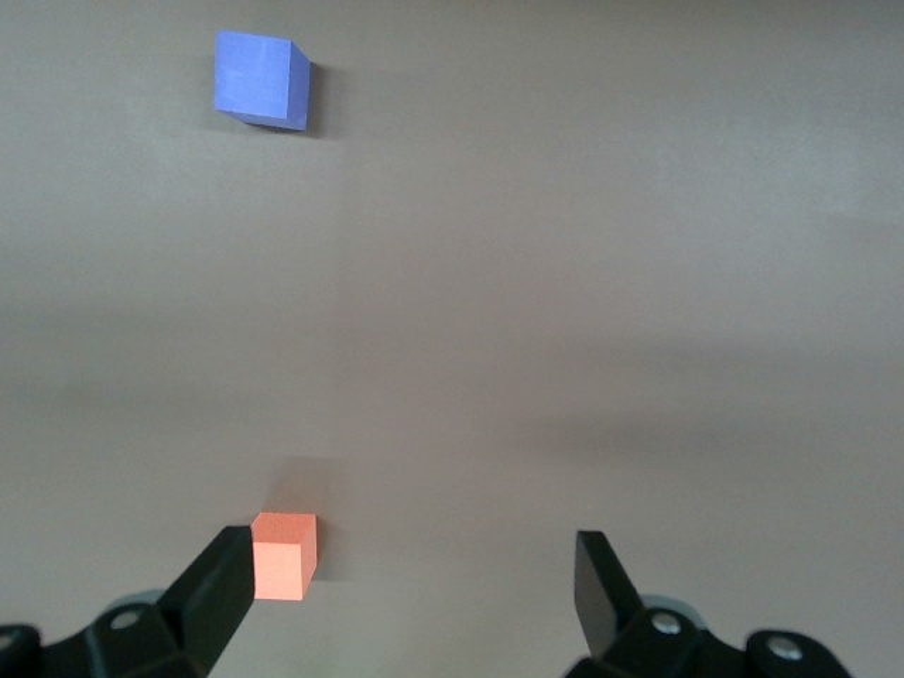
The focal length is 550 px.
Query: how far ahead along the gripper direction is the purple block @ (262, 79)
(Unit: centimetres) Digits only.
Result: 30.6
Query: Tell me how far the end effector's fingertips are from the orange block @ (284, 557). (Unit: centimetres) Digits only.
Result: 43.1
Query: What planar move lines the claw up with the purple block @ (262, 79), no forward motion in centimetres? Digits only. Count right and down as positive.
Result: -14.3, -23.8
